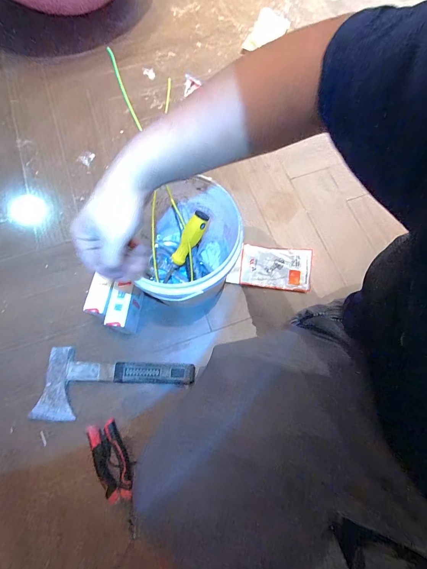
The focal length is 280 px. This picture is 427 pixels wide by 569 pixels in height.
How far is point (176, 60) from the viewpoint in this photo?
85.0 centimetres

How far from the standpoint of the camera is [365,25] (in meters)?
0.244

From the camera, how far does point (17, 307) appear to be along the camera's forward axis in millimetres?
617

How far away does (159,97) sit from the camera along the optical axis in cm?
80.5

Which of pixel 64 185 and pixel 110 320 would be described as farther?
pixel 64 185

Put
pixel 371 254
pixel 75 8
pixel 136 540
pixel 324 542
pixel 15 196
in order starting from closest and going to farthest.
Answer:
pixel 324 542 < pixel 136 540 < pixel 371 254 < pixel 15 196 < pixel 75 8

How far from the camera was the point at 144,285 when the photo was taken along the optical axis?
43.5 centimetres

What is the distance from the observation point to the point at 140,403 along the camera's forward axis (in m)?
0.551

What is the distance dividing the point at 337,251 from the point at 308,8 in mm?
856

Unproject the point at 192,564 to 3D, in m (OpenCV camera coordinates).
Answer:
(-0.036, 0.477, 0.477)

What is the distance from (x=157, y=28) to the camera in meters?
0.876

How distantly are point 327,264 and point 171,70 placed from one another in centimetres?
73.6

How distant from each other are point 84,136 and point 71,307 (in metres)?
0.475

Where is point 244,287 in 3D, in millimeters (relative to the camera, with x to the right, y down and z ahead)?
(69, 6, 628)

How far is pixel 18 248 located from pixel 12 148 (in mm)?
311

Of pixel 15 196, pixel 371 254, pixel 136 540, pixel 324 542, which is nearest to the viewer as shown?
pixel 324 542

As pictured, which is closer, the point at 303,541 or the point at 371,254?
the point at 303,541

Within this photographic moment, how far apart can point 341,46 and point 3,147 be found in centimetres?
85.4

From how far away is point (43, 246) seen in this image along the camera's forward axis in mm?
653

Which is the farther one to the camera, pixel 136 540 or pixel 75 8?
pixel 75 8

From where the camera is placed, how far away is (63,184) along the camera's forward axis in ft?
2.336

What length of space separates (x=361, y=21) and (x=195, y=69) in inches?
30.16

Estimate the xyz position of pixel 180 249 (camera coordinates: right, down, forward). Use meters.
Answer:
(-0.065, -0.068, 0.542)
